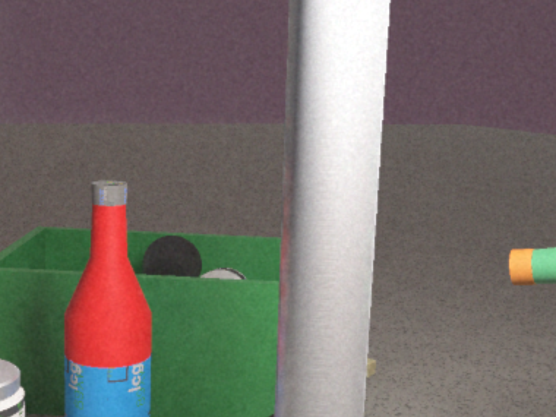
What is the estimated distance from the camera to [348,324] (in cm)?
52.1

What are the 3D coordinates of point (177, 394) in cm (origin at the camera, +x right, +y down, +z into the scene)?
(-11.3, 21.1, 92.9)

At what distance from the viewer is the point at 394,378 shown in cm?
112.3

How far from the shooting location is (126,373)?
0.691 m

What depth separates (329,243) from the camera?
50.9 centimetres

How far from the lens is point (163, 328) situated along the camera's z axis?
0.916 metres

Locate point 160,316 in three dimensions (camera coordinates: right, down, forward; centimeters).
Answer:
(-13.1, 12.0, 91.4)

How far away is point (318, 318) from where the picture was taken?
20.35 inches

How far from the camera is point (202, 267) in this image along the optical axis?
3.798ft

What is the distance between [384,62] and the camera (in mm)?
511

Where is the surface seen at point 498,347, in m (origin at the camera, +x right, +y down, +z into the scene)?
(0.332, 0.211, 1.280)

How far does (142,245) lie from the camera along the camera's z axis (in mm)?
1152
